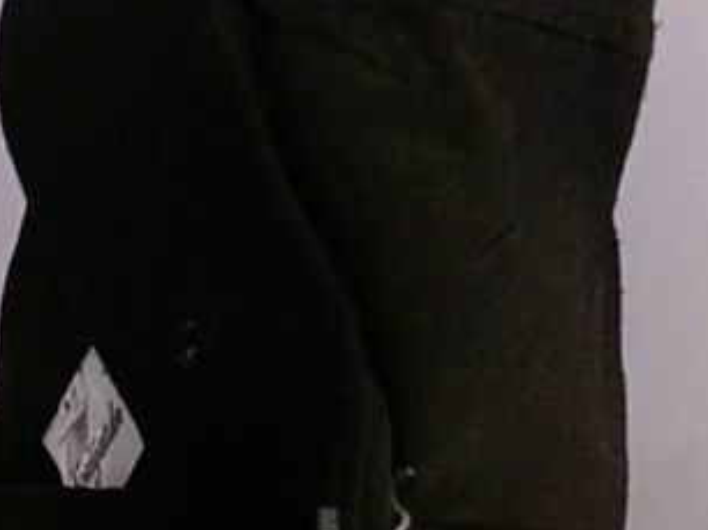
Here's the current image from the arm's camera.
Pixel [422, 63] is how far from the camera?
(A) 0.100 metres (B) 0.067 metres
(A) 0.100 metres

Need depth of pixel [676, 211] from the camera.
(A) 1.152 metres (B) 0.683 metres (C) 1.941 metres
(B) 0.683 metres

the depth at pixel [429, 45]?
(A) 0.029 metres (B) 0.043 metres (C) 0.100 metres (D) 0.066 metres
(C) 0.100 metres

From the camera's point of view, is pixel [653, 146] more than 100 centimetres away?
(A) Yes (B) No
(B) No

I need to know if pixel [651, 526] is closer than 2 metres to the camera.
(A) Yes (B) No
(A) Yes

